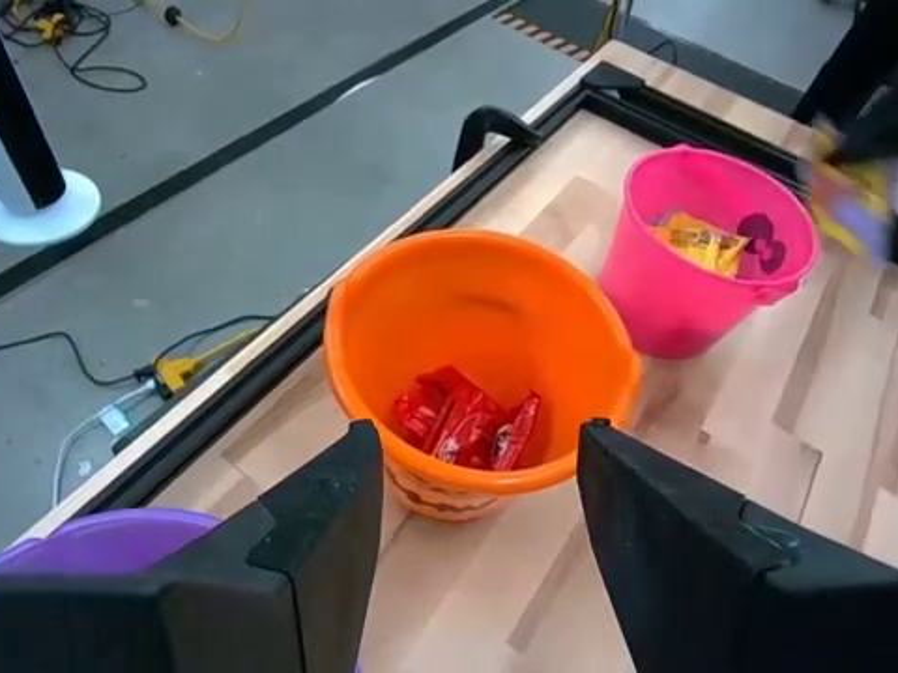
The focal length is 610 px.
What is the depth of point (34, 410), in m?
1.297
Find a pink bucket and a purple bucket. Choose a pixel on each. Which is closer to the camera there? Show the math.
Pink bucket: at (681, 305), depth: about 44.3 cm
Purple bucket: at (113, 543), depth: about 25.2 cm
Comparison: 25.2 < 44.3
Closer: purple bucket
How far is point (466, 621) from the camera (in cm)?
36.7
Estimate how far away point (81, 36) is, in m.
2.128
